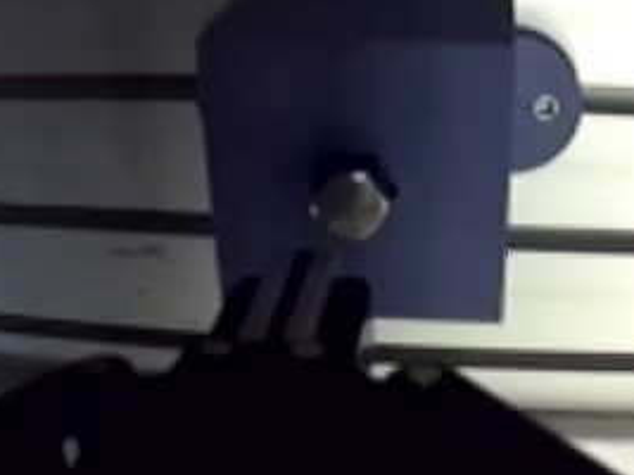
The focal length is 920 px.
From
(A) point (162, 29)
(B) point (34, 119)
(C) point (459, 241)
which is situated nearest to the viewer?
(C) point (459, 241)

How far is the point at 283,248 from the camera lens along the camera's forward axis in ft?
0.747

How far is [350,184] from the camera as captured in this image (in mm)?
210

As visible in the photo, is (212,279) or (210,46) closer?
(210,46)

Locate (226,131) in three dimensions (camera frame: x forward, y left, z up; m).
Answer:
(0.217, 0.022, 0.025)

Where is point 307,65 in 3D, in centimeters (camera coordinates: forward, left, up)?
(20.6, 0.2, 3.9)

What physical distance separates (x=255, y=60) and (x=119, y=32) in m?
0.097

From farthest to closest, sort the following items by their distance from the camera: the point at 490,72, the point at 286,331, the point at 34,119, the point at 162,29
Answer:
the point at 34,119 → the point at 162,29 → the point at 490,72 → the point at 286,331

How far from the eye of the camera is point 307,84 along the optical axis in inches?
8.20

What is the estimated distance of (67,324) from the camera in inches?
13.99

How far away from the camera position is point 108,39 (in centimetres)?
28.8

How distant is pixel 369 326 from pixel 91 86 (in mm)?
178

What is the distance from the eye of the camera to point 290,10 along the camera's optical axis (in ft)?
0.746

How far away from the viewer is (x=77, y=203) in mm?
321

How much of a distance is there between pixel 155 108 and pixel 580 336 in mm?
165

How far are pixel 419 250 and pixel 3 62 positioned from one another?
0.167 meters

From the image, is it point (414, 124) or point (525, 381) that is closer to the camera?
point (414, 124)

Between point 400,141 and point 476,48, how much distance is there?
0.028 meters

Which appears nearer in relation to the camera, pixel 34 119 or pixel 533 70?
pixel 533 70

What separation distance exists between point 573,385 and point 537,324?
32 mm

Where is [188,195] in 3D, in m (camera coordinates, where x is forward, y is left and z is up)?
(0.311, 0.044, 0.014)

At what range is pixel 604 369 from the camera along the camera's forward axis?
318 mm

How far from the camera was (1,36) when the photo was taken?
29.5 cm
